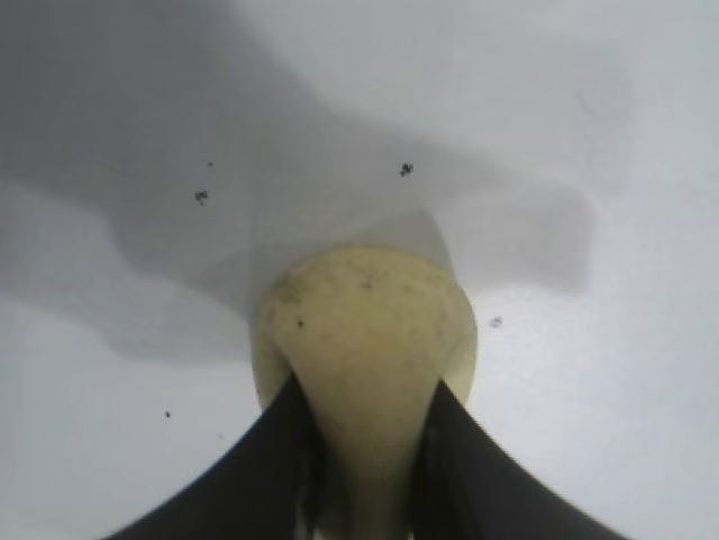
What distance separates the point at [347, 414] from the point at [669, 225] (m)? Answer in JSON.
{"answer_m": 0.097}
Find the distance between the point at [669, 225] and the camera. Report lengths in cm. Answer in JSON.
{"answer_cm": 14.5}
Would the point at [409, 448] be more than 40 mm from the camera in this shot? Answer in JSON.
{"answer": true}
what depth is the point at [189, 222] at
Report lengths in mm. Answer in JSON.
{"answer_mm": 137}
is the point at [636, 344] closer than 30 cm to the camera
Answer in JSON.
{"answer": true}
